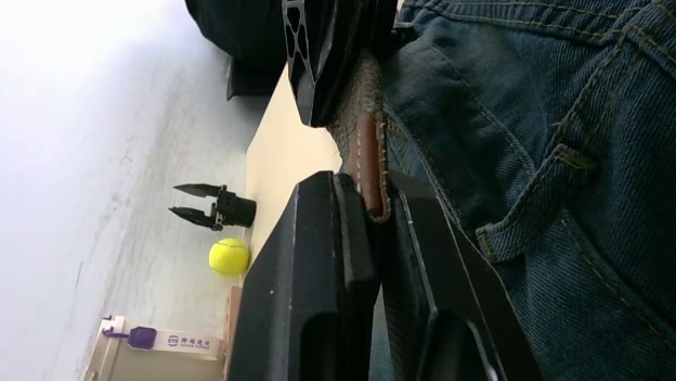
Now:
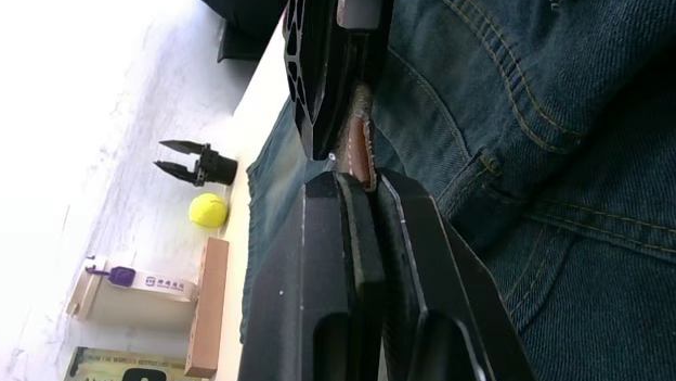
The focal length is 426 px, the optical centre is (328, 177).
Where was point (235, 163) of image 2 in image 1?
[253, 203]
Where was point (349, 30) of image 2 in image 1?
moved
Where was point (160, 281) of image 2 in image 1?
[184, 340]
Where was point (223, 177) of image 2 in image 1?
[242, 219]
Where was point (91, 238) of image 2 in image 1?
[107, 295]
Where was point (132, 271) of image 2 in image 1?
[153, 331]
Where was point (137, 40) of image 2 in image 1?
[144, 83]
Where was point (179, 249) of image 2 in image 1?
[200, 300]
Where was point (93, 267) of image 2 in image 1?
[111, 329]
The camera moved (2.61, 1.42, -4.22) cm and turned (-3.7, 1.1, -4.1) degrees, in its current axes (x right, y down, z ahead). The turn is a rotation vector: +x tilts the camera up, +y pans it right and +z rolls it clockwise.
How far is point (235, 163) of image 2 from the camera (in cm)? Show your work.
Match in image 1: (253, 203)
Lens distortion: small
With the camera's turn undone = (253, 203) rotated by (3.7, -1.1, 4.1) degrees = (244, 170)
Parallax in x = 244 − 235 = 9 px, too small to triangulate
Estimated depth ≈ 77.5 cm
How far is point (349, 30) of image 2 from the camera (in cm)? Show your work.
Match in image 1: it moved, so can't triangulate
Estimated depth ≈ 14.9 cm
